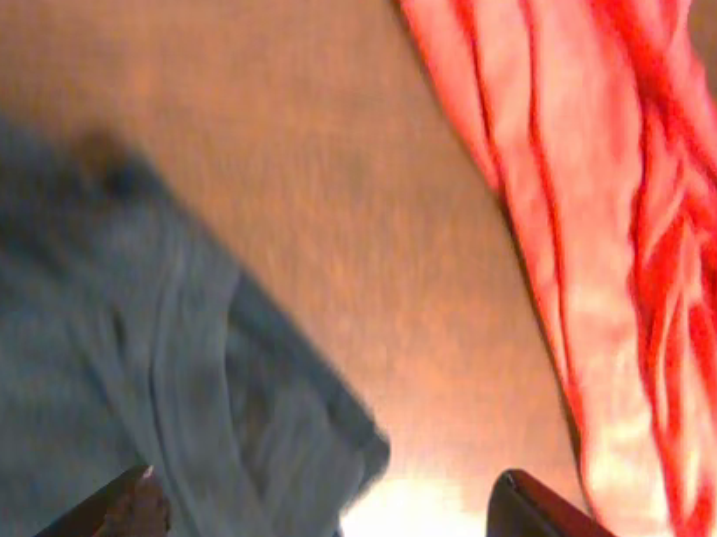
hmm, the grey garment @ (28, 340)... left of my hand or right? Confirmed: left.
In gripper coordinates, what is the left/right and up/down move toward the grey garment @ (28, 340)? Move 0.104 m to the left and 0.027 m down.
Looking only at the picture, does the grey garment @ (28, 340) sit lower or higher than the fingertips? In the picture, the grey garment @ (28, 340) appears higher than the fingertips.
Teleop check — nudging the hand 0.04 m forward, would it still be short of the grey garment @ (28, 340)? yes
